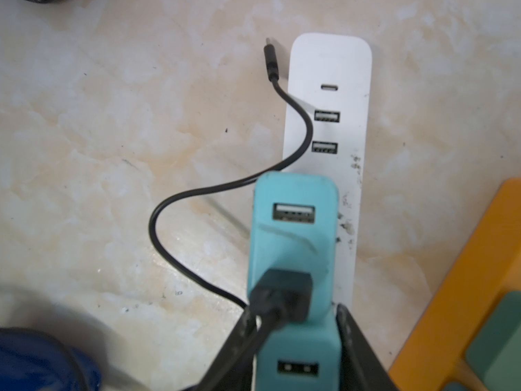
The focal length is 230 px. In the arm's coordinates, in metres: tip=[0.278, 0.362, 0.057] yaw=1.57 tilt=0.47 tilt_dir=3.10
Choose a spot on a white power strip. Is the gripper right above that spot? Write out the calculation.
White power strip: at (329, 63)
Spot straight below the gripper: (296, 322)
Offset right in the picture ≈ 0.020 m
Offset up in the picture ≈ 0.121 m
Picture right, in the arm's axes = (cos(yaw), sin(yaw)) = (cos(1.57), sin(1.57)) = (0.001, 1.000)
Picture up, in the arm's axes = (-sin(yaw), cos(yaw)) = (-1.000, 0.001)
Move = offset right × picture right + offset up × picture up = 0.020 × (0.001, 1.000) + 0.121 × (-1.000, 0.001) = (-0.121, 0.020) m
Goal = tip + move = (0.278, 0.362) + (-0.121, 0.020) = (0.157, 0.382) m
Length of the move = √((-0.121)² + 0.020²) = 0.123 m
Lined up (within 0.02 m)? 0.123 ≥ 0.02, so no
